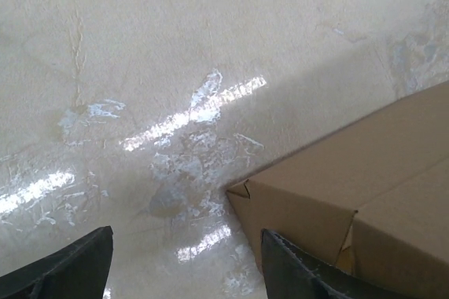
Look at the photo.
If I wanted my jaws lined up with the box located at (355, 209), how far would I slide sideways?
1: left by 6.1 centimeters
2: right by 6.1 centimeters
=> 2: right by 6.1 centimeters
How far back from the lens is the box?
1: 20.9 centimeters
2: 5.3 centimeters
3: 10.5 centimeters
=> 3: 10.5 centimeters
